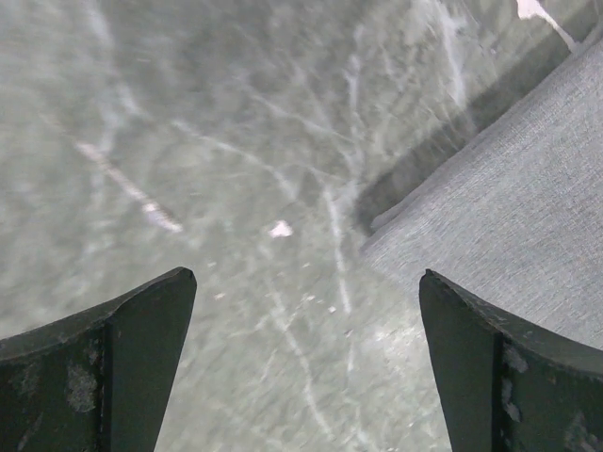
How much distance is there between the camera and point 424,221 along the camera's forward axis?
0.729ft

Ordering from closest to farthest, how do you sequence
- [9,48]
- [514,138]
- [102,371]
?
[102,371], [514,138], [9,48]

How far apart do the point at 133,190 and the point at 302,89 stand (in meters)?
0.123

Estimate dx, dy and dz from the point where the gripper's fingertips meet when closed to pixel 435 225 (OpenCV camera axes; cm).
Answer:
(7.4, -1.9, 7.4)

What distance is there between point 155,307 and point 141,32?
180 millimetres

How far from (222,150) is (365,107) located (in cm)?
8.6

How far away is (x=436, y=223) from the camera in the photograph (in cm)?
22.2

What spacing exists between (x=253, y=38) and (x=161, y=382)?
18.0 cm

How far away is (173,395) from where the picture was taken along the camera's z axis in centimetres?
30.4

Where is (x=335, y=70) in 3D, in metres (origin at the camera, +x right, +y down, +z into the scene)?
(0.019, -0.085, 0.221)

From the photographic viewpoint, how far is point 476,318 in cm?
9.3

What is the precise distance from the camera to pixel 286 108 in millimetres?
231

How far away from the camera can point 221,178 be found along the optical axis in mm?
249

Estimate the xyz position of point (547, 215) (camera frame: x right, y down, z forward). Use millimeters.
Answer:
(140, -6, 223)

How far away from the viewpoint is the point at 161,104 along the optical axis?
0.241 meters

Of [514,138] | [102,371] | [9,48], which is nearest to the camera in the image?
[102,371]

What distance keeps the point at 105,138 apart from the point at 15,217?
8.9 centimetres

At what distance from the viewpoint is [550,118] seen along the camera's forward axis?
18.9 cm

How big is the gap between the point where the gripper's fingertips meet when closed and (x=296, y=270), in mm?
111

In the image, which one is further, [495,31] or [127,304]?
[495,31]

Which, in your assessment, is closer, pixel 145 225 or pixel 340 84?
pixel 340 84

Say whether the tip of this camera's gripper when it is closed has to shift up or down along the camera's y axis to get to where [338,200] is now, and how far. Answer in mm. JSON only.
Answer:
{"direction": "up", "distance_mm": 34}

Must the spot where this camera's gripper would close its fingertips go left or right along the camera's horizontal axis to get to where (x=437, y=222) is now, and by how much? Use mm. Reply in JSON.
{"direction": "right", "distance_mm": 74}

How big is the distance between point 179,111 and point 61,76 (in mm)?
73

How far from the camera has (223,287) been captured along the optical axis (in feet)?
0.887

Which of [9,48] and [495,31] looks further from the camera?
[9,48]

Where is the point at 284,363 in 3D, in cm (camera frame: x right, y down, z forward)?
(-1.2, 9.5, 28.1)
